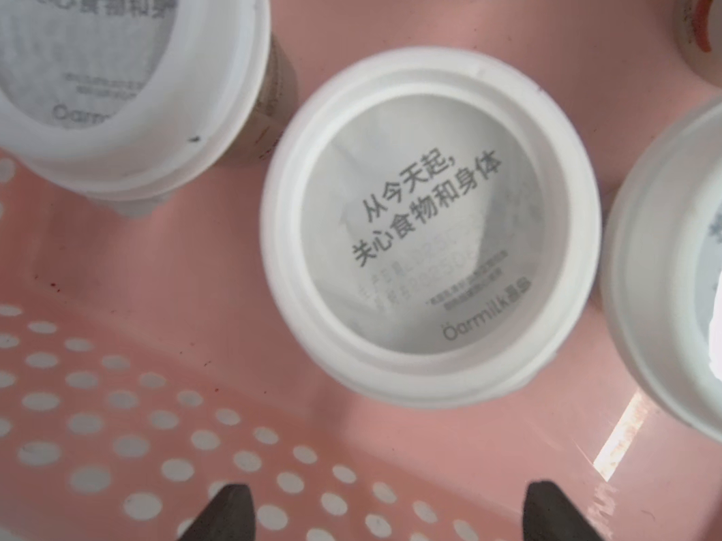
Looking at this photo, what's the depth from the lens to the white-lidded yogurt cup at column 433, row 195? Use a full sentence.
Seen from the camera, the white-lidded yogurt cup at column 433, row 195 lies at a depth of 98 millimetres.
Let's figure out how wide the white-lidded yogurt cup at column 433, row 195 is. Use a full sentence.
Side to side, the width of the white-lidded yogurt cup at column 433, row 195 is about 69 millimetres.
